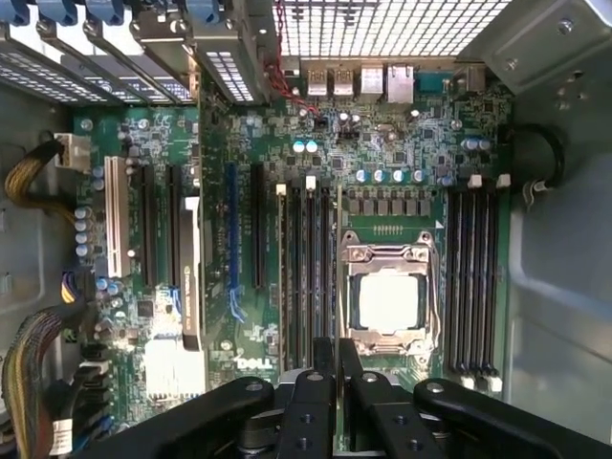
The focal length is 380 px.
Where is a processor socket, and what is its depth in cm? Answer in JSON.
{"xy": [392, 313], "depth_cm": 27.7}
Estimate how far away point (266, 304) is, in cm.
28.4
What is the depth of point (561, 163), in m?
0.22
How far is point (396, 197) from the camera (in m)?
0.28
